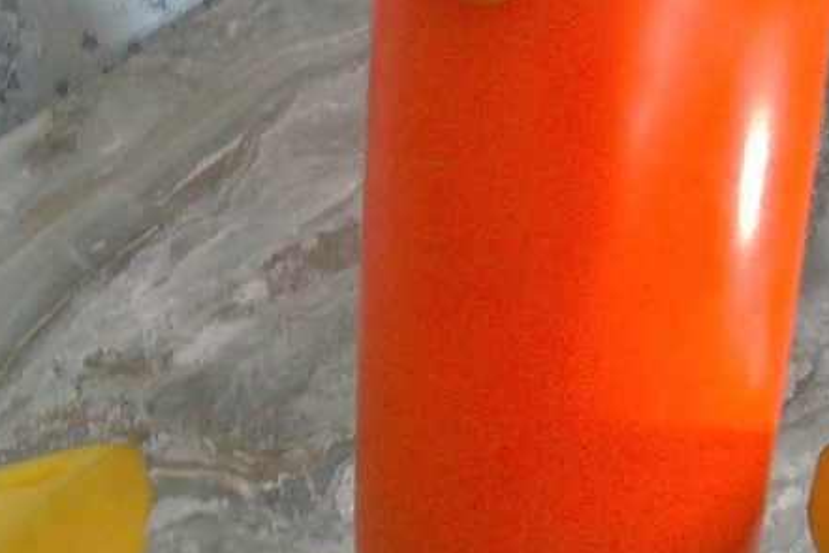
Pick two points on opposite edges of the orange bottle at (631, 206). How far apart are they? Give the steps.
Physical size ≈ 4.8 cm
Edges: (366, 185), (805, 221)
Apparent size = √((805 - 366)² + (221 - 185)²) = 440 px
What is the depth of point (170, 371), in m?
0.340
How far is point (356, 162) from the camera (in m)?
0.422
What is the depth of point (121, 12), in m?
0.465
